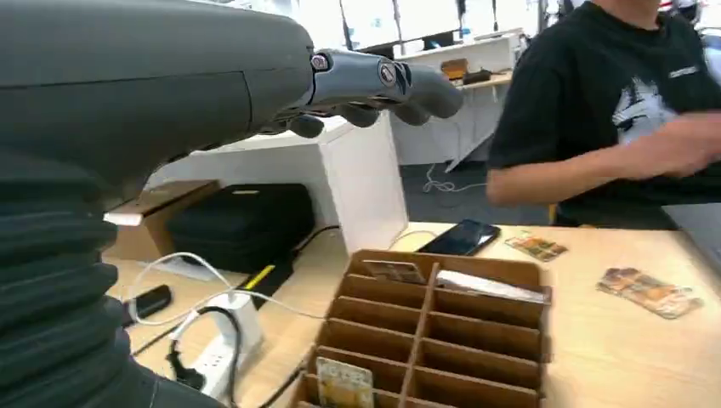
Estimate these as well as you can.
The brown card rack at (443,332) is how far from the camera? No need to be exact.
31 cm.

Estimate the camera's range to the spot at pixel (586,63). No need to be exact.
62 cm.

I want to know how far the spot at pixel (597,214) is from the brown card rack at (443,332). No need to be exact.
51 cm.

depth of the spot at pixel (502,375)
No need to be exact.
28 cm.

dist the spot at pixel (585,215) to the spot at pixel (606,26)? No need to be exact.
33 cm.

